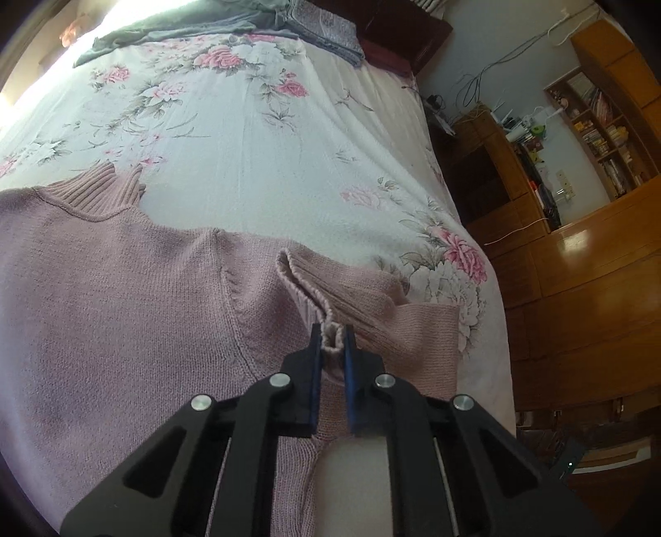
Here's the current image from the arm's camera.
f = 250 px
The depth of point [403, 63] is 96.5 centimetres.
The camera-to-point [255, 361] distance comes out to 14.7 centimetres.
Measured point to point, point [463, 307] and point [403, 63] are 133.0 centimetres apart.
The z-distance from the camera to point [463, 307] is 32.8 centimetres.
